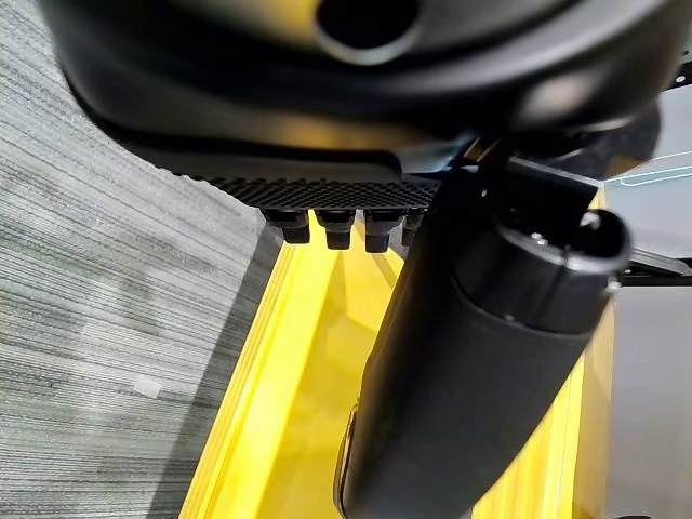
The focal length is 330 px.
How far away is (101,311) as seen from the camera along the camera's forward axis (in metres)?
0.497

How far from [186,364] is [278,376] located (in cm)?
20.0

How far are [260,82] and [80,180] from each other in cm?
59.0

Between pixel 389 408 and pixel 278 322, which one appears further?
pixel 278 322

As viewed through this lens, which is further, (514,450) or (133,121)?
(514,450)

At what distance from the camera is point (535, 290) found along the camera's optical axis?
0.055 metres

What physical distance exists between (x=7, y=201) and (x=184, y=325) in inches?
11.49

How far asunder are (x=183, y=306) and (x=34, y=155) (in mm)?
294

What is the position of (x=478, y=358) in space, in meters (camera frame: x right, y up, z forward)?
(0.023, -0.017, 0.065)

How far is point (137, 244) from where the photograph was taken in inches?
20.93

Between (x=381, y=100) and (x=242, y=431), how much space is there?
0.528 m

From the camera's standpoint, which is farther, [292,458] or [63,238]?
[292,458]

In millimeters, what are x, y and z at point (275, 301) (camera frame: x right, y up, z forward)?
(-140, -48, 530)

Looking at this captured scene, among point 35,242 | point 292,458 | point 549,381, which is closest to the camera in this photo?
point 549,381

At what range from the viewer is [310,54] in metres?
0.042

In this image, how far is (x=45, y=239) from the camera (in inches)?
17.53

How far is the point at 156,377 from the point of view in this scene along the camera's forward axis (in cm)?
55.7

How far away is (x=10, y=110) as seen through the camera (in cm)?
40.9

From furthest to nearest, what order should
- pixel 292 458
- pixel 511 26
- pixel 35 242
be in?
pixel 292 458 > pixel 35 242 > pixel 511 26

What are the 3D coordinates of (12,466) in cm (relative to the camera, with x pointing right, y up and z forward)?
(-46.7, -26.1, 42.2)

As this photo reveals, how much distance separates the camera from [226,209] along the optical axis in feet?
2.117

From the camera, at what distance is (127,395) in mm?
525

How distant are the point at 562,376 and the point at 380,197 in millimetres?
54
